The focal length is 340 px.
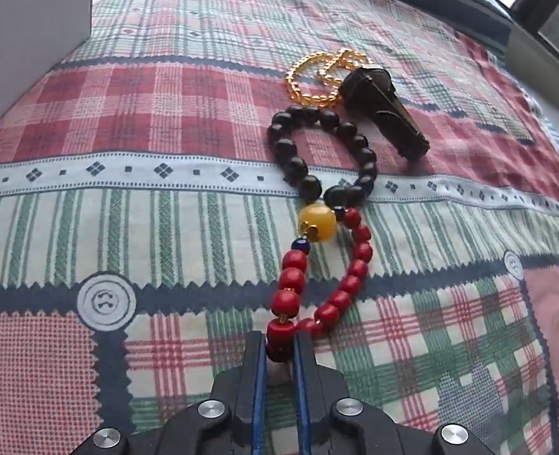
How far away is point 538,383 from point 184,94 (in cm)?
28.8

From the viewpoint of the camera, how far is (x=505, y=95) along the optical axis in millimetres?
447

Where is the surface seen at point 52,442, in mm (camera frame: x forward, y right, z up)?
(81, -80, -73)

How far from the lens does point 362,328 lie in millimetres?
146

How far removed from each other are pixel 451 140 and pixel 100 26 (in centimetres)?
31.0

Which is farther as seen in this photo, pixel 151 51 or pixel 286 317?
pixel 151 51

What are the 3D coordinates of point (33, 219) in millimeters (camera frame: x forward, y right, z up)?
(122, -108, 6)

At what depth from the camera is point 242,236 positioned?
0.499 ft

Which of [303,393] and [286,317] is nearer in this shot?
[303,393]

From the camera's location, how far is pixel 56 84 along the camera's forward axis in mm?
170

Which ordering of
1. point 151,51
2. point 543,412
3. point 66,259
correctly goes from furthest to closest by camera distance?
point 151,51 → point 543,412 → point 66,259

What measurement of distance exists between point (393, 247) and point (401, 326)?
44 mm

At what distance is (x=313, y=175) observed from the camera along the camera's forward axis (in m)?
0.178

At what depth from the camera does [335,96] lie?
0.234m

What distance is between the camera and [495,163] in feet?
0.860

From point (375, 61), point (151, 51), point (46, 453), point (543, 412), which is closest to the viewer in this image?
point (46, 453)

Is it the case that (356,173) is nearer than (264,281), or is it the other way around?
(264,281)

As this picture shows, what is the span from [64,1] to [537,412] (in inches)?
15.80

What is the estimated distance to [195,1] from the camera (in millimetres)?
280

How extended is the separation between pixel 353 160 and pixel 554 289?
202 mm

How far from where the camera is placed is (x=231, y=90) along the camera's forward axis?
207 mm

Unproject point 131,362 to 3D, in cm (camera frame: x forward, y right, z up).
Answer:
(10.8, -5.4, -4.8)

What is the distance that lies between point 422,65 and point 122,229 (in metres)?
0.349
